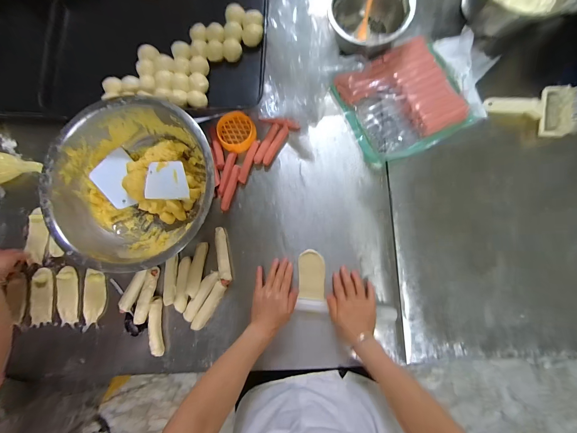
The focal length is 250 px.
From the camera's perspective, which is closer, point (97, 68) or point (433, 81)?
point (433, 81)

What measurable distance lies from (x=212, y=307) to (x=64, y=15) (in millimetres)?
863

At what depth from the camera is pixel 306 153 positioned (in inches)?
25.05

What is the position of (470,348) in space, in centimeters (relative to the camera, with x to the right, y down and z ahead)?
(41.2, 30.0, 56.1)

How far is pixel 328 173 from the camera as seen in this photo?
2.029 ft

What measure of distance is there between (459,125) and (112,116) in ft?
2.762

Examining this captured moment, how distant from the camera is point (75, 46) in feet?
2.152

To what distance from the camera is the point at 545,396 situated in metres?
1.182

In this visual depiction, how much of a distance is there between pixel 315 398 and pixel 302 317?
156 millimetres

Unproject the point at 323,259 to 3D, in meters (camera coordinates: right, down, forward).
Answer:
(0.084, 0.105, 0.600)

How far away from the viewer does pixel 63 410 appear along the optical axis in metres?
0.628

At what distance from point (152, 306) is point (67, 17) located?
796 mm

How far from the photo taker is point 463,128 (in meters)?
0.617

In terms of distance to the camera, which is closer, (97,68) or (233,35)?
(233,35)

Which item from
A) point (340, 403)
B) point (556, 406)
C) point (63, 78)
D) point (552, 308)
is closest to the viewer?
point (340, 403)

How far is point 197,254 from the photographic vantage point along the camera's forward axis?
598 mm

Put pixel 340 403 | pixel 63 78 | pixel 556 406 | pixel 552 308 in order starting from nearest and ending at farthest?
pixel 340 403
pixel 552 308
pixel 63 78
pixel 556 406

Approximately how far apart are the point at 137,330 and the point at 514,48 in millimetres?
1301

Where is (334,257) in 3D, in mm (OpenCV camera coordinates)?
(111, 99, 602)

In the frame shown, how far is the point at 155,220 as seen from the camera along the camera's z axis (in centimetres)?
62.5

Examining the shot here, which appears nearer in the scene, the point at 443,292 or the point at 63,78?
the point at 443,292

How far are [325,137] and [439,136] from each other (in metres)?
0.278

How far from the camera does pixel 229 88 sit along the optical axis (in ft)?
2.224
